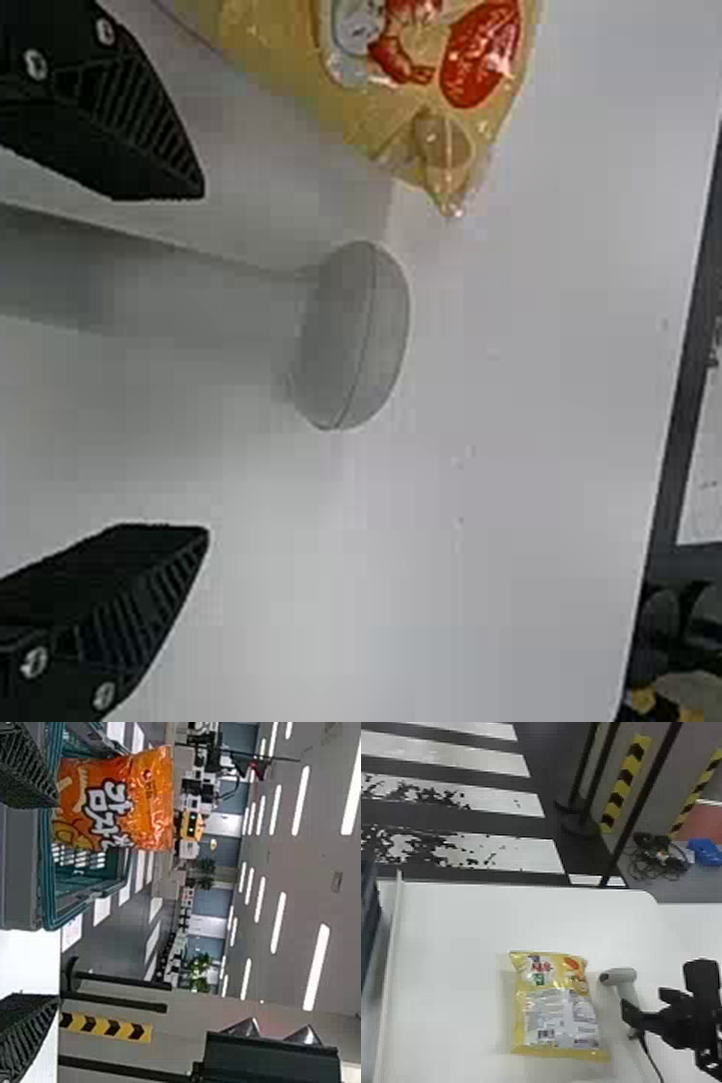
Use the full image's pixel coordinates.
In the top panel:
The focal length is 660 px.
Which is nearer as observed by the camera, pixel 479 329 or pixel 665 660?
pixel 479 329

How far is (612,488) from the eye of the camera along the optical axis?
43.7cm

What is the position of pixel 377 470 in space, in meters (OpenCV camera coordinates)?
(0.009, 0.052, 0.309)

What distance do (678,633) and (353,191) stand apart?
239.5cm

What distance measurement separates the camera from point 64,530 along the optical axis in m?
0.229

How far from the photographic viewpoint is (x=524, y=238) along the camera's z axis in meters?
0.353

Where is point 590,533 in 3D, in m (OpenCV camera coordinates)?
(0.156, 0.117, 0.427)

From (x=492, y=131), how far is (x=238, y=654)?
0.786 feet

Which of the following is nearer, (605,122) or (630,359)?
(605,122)

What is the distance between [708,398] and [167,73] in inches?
89.38

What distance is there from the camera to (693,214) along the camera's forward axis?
1.520 ft

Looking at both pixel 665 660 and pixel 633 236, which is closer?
pixel 633 236

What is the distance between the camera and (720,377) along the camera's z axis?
2157mm

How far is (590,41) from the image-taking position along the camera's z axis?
36.9 centimetres

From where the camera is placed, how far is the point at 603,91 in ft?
1.249

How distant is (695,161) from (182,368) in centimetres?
40.6

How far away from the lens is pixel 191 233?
24.3cm

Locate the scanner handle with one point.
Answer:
(353, 338)
